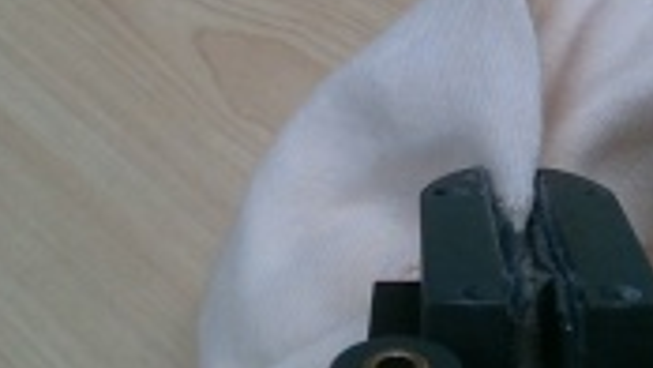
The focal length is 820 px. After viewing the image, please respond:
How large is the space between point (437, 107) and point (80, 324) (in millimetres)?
106

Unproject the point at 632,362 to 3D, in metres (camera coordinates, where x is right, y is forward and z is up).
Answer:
(0.028, 0.070, -0.016)

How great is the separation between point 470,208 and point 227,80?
12.8 centimetres

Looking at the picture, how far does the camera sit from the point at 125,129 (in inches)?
8.09

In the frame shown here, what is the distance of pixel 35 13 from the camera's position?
9.44 inches

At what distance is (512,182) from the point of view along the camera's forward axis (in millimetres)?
94

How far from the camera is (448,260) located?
7.9 cm

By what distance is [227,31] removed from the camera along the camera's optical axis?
216mm

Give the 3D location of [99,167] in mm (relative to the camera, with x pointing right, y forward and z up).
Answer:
(-52, 201, 4)

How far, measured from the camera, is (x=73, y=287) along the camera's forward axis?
18.3cm

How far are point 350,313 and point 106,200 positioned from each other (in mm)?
107

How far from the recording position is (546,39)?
114 mm

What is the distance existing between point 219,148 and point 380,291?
11.3 cm

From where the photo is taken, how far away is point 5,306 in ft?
0.60

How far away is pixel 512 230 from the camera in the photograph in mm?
90

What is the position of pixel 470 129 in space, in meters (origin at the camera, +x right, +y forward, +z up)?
(0.018, 0.098, 0.007)
